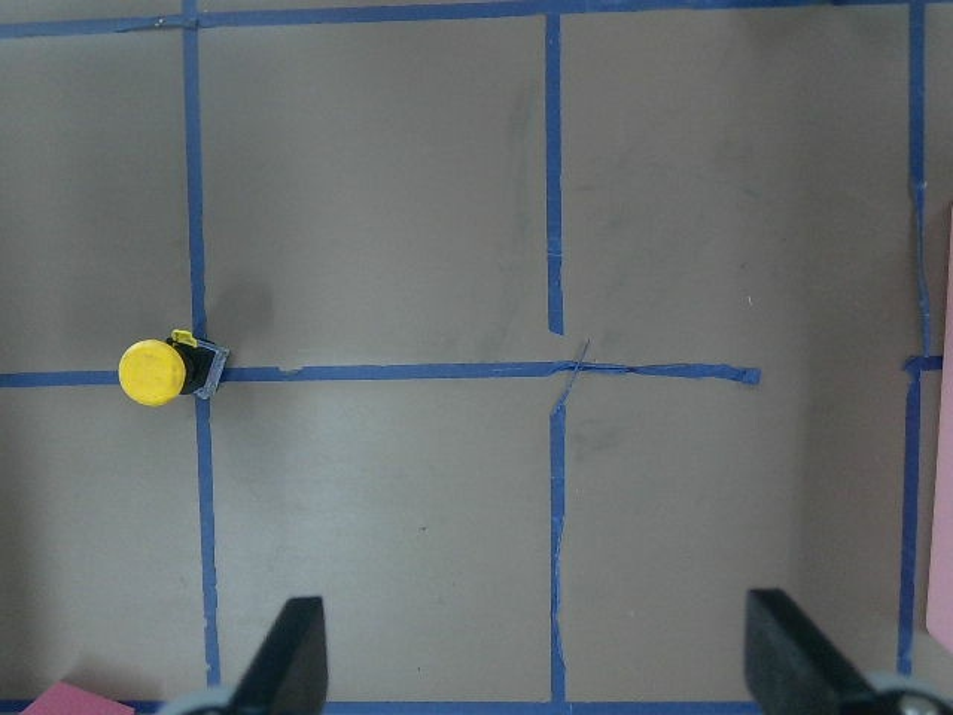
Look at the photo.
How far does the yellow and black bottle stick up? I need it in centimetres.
7.8 cm
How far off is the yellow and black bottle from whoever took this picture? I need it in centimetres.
39.5 cm
